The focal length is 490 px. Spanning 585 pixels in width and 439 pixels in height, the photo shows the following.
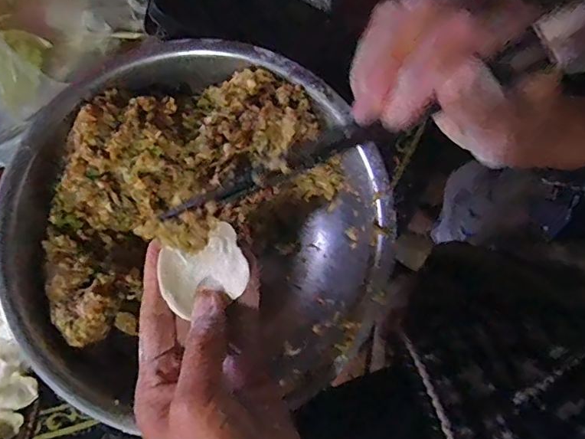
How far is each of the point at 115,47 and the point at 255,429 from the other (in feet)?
1.08

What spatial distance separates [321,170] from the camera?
0.38 metres

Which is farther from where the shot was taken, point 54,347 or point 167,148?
point 167,148

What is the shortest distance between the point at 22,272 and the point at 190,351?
6.22 inches

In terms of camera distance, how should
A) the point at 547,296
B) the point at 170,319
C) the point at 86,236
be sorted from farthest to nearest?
the point at 547,296 → the point at 86,236 → the point at 170,319

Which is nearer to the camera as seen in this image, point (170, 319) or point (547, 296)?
point (170, 319)

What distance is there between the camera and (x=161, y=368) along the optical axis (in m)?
0.26

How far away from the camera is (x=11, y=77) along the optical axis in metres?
0.34

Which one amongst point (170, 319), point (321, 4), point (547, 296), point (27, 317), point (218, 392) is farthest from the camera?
point (547, 296)

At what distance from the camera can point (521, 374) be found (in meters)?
0.41

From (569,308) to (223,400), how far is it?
1.657 ft

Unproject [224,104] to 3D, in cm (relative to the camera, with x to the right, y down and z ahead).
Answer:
(-5.1, -8.6, 36.3)

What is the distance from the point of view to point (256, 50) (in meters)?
0.36

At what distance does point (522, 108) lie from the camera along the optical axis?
228 millimetres

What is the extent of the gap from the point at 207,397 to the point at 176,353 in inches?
1.82

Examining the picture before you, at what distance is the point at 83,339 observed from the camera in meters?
0.32

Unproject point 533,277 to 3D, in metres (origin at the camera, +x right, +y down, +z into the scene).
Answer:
(0.293, 0.071, 0.621)

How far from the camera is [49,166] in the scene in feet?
1.18

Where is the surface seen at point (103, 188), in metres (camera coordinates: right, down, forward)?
(-0.137, -0.022, 0.347)

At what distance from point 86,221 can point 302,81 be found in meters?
0.19

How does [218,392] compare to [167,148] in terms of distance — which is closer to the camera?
[218,392]

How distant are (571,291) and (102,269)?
1.757 feet

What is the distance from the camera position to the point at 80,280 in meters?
0.33
